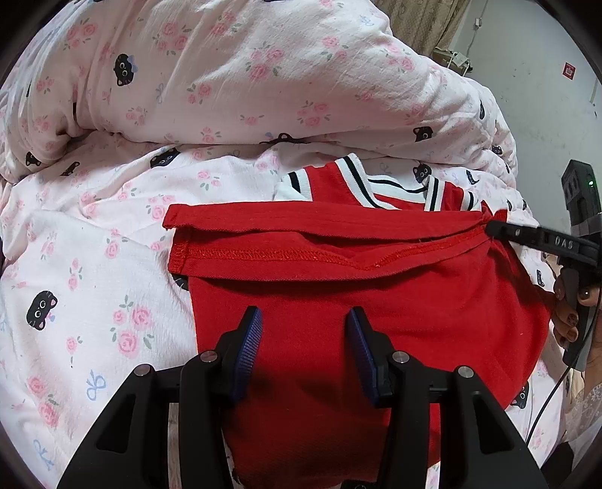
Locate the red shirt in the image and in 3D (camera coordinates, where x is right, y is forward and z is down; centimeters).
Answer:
(414,301), at (7.1, 13.1, 3.0)

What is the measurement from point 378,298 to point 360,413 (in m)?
0.066

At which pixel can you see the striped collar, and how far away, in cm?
[376, 184], 20.2 cm

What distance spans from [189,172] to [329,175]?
0.374 feet

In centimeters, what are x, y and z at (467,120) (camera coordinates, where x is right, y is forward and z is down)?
(19.5, 18.4, -15.7)

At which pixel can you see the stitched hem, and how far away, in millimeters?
(282, 256), 120 millimeters

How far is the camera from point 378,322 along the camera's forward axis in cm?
12.2

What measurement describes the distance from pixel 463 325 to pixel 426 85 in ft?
0.657

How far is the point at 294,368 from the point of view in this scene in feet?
0.341

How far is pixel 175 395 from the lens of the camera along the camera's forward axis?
0.063 m

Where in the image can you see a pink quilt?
(94, 263)

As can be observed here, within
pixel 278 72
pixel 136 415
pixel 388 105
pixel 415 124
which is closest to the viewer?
pixel 136 415

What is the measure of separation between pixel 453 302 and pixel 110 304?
21.6 cm

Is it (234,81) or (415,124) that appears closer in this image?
(234,81)

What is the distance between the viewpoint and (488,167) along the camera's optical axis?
12.70 inches

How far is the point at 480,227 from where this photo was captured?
182 mm

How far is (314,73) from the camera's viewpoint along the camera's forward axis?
123 mm

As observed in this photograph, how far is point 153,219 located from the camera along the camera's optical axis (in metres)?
0.145

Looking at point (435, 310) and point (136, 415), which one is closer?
point (136, 415)

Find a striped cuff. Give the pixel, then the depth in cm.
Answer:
(297,185), 16.0 cm

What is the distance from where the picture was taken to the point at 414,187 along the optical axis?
23.7cm

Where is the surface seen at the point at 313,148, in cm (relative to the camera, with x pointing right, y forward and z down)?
(1.2, 19.4, -9.6)
